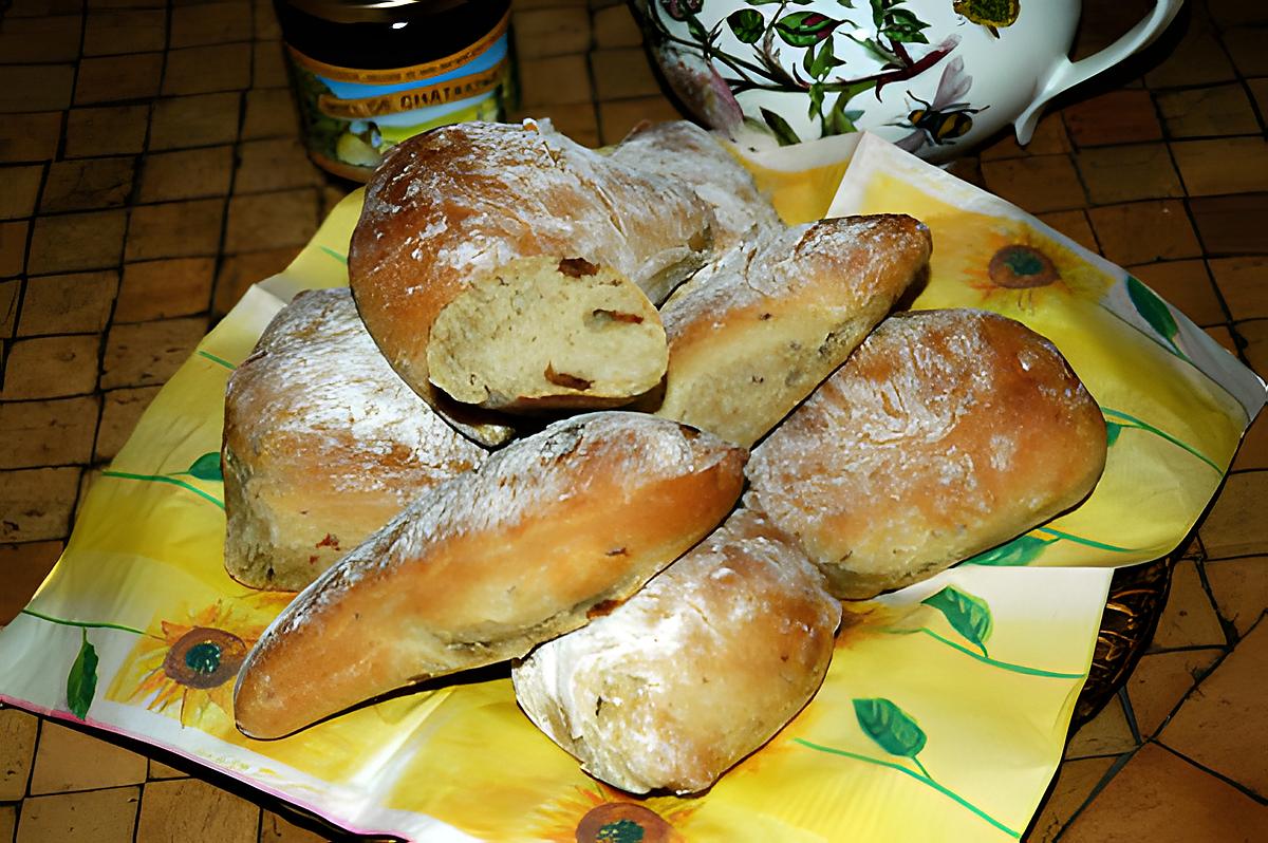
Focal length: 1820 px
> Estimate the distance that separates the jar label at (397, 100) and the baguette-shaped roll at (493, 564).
0.234 m.
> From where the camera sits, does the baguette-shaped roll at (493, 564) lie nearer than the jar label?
Yes.
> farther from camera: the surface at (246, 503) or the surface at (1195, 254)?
The surface at (1195, 254).
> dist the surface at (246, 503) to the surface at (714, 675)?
0.163 m.
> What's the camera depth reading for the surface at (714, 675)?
0.510 m.
